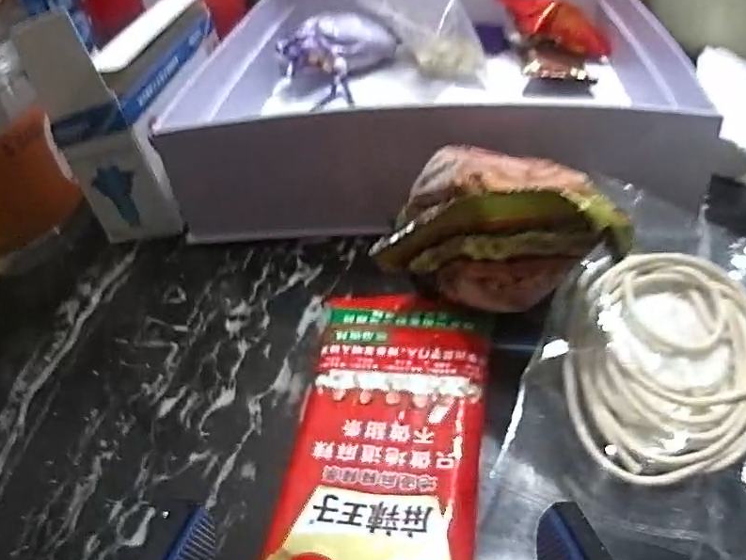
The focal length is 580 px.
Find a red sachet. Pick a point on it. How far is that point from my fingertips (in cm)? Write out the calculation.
Where the fingertips would meet: pixel (381, 513), depth ≈ 12.9 cm
Red sachet: pixel (378, 492), depth ≈ 15.2 cm
Forward = object depth − fingertip depth = 15.2 − 12.9 = 2.3 cm
Right of the fingertips ≈ -0.1 cm
Down from the fingertips ≈ 0.1 cm
Distance = √(forward² + right² + down²) = √(2.3² + (-0.1)² + 0.1²) = 2.3 cm
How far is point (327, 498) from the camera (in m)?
0.153
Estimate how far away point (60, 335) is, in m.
0.224
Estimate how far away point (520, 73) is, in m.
0.310
